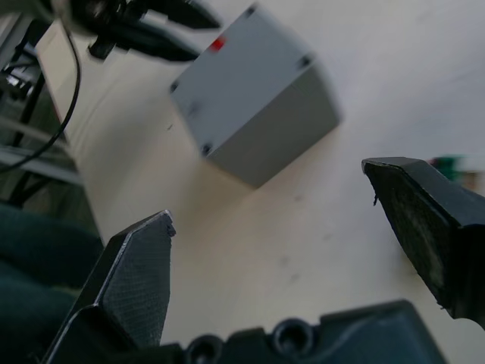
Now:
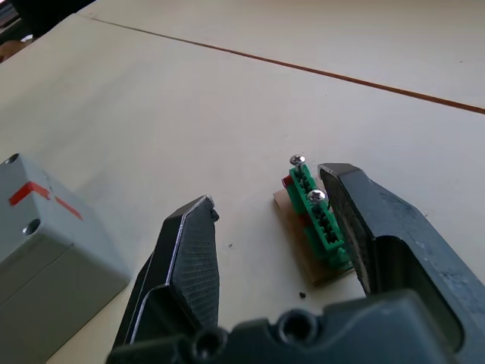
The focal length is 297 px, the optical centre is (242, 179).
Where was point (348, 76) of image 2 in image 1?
out of view
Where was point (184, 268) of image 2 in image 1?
on the gripper
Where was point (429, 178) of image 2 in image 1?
out of view
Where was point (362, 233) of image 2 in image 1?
on the gripper
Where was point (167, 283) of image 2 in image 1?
on the gripper
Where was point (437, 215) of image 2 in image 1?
out of view
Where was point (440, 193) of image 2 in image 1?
out of view
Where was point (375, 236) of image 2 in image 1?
on the gripper
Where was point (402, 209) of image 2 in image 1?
on the gripper
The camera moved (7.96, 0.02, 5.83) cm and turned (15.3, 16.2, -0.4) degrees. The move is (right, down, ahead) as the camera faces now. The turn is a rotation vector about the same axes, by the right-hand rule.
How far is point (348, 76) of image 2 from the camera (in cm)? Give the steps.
Same point in image 1: out of view, so can't triangulate
Depth by eye: about 18.5 cm
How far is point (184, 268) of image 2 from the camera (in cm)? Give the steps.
Same point in image 1: it moves with the camera, so can't triangulate
Depth by eye: about 7.4 cm
